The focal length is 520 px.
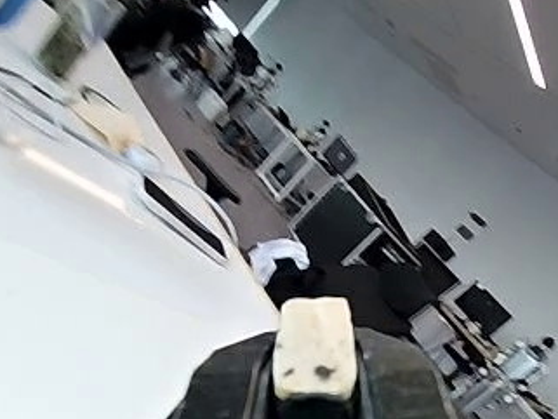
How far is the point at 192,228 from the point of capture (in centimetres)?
75.7

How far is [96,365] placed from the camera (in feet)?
1.23

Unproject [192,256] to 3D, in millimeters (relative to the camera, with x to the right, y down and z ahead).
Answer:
(-116, 64, 711)

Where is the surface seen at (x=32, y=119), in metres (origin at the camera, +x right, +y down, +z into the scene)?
(-0.287, -0.100, 0.668)

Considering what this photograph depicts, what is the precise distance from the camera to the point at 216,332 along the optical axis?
0.57 m

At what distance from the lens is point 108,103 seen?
0.99m

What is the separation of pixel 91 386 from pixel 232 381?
321 mm

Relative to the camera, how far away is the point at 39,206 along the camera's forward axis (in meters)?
0.51

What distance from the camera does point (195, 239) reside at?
0.75 metres

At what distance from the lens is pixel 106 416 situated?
338mm

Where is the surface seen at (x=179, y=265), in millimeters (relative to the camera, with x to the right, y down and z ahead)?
(-121, 69, 650)

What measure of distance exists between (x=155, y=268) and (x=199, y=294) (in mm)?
65

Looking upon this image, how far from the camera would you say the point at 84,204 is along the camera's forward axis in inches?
23.15

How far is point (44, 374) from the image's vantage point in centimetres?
33.0
